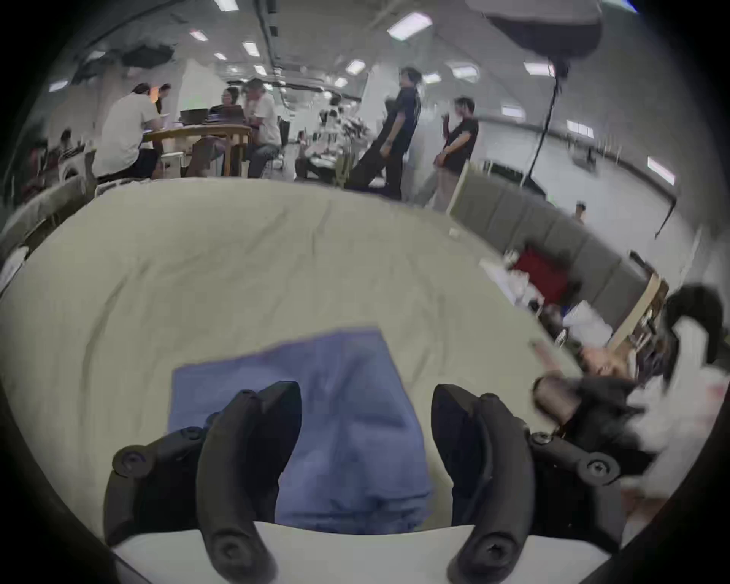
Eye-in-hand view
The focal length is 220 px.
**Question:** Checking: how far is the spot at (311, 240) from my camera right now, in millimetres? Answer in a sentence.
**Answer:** From the lens, the spot at (311, 240) is about 484 millimetres away.

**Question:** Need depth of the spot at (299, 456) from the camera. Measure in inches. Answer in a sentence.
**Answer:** The distance from the camera to the spot at (299, 456) is 6.0 inches.

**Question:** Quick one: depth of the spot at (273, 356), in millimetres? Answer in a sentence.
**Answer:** The estimated depth of the spot at (273, 356) from the camera is 230 millimetres.

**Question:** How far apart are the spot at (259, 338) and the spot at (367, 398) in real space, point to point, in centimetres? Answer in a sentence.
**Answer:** The spot at (259, 338) and the spot at (367, 398) sit about 14.7 centimetres from each other.

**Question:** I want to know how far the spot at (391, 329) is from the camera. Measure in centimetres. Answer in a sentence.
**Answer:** Measured from the camera, the spot at (391, 329) is 33.3 centimetres away.

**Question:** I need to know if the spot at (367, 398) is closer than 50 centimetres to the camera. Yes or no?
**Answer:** Yes

